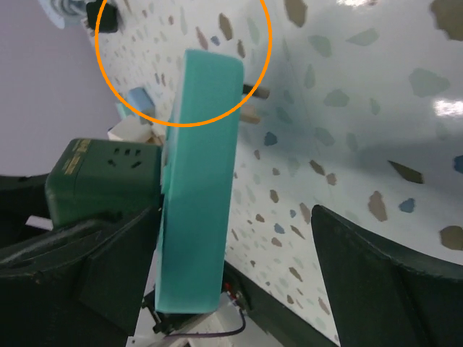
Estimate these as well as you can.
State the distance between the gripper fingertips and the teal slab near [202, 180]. 27 mm
